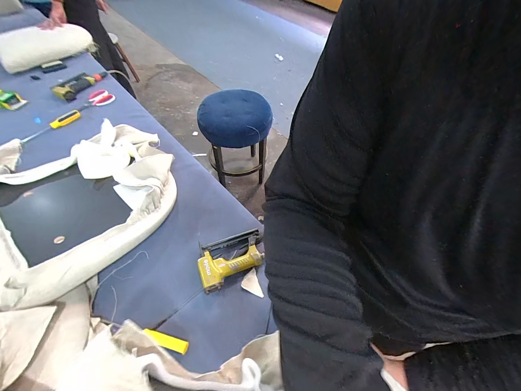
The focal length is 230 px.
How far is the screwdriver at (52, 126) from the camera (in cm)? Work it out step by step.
Opposite edges: (20, 142), (80, 112)
Real size across the view ≈ 27.7 cm
Size in pixels = √((80 - 20)² + (142 - 112)²) = 67 px
Distance = focal length × real size / size in pixels = 230 × 27.7 / 67 = 95.1 cm
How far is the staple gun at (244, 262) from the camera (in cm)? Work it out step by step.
Opposite edges: (199, 274), (263, 254)
Real size across the view ≈ 18.7 cm
Size in pixels = √((263 - 199)² + (274 - 254)²) = 67 px
Distance = focal length × real size / size in pixels = 230 × 18.7 / 67 = 64.2 cm
